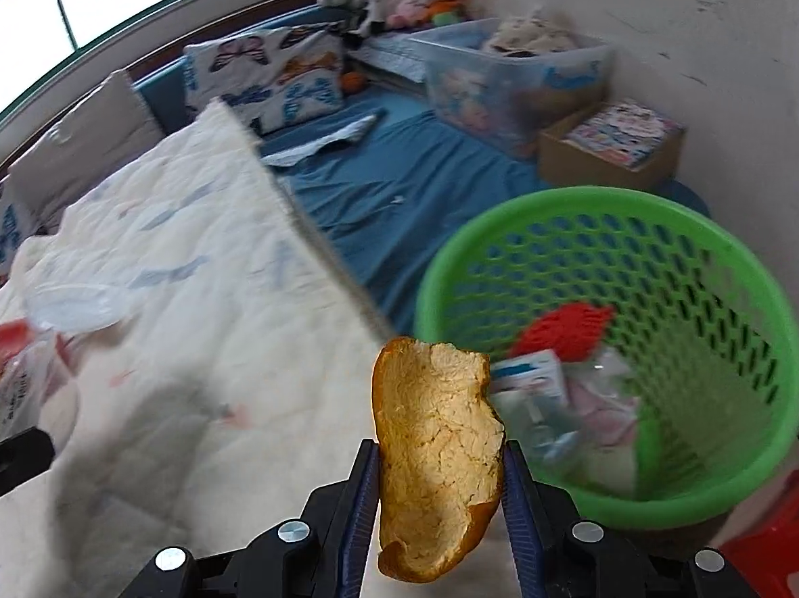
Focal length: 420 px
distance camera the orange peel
approximately 108mm
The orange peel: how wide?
approximately 32mm
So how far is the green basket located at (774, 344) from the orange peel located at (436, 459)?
approximately 268mm
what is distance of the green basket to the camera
approximately 225mm
